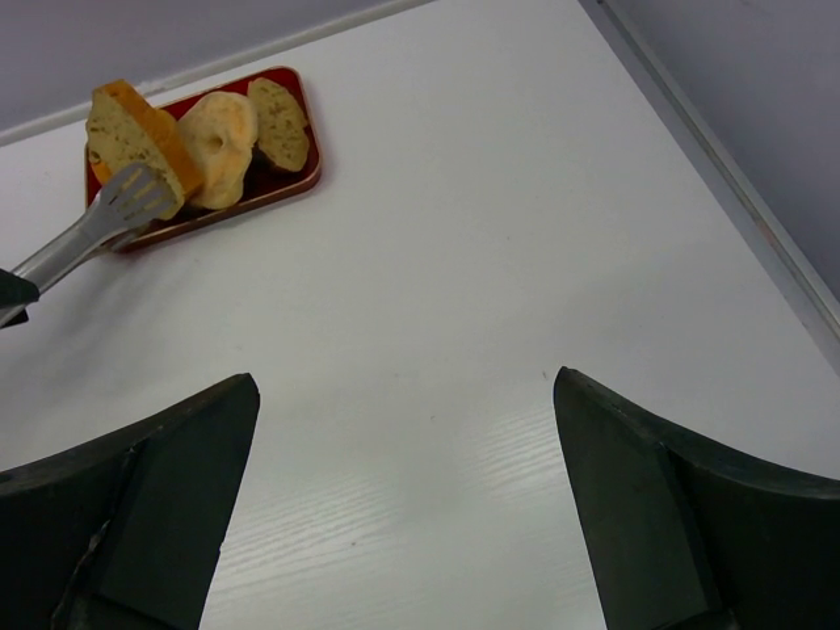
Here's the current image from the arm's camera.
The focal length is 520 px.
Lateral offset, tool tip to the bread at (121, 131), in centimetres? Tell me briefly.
That's 25 centimeters left.

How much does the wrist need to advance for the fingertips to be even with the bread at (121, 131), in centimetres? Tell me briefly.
Approximately 32 centimeters.

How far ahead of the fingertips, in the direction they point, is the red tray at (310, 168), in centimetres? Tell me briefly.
Still 34 centimeters.

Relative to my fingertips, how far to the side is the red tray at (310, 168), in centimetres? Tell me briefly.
Estimate: 10 centimeters left.

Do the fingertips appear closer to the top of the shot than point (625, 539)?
Yes.

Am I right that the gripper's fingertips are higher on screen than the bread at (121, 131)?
No.

